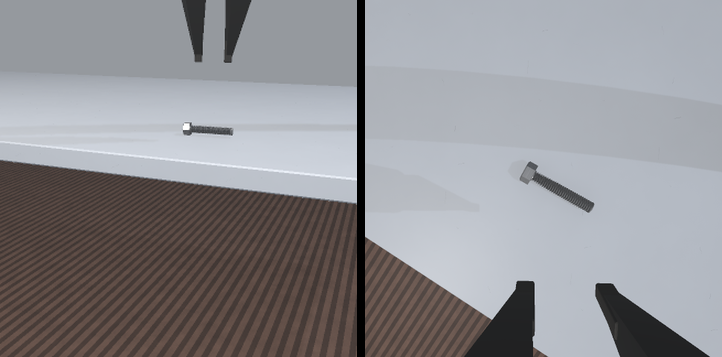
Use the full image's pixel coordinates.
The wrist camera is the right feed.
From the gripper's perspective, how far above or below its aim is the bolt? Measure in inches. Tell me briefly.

The bolt is 1.6 in up.

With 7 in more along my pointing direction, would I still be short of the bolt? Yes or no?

No

